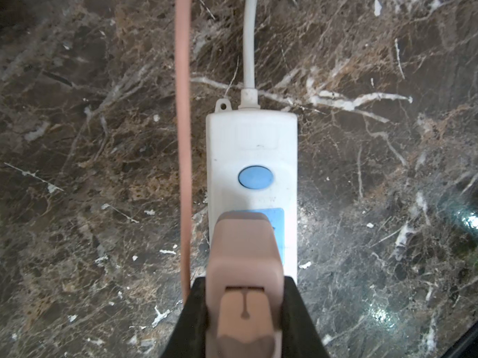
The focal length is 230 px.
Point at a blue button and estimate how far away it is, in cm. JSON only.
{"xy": [255, 178], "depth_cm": 12.7}
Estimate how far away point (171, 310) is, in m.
0.157
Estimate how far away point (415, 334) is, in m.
0.191
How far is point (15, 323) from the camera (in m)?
0.143
